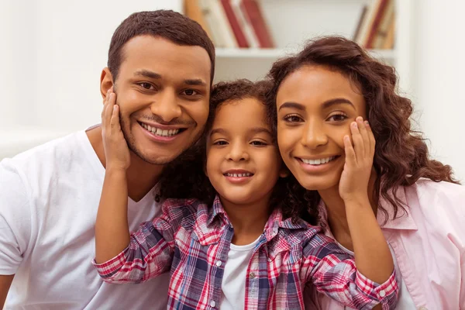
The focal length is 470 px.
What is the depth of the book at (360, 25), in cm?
253.8
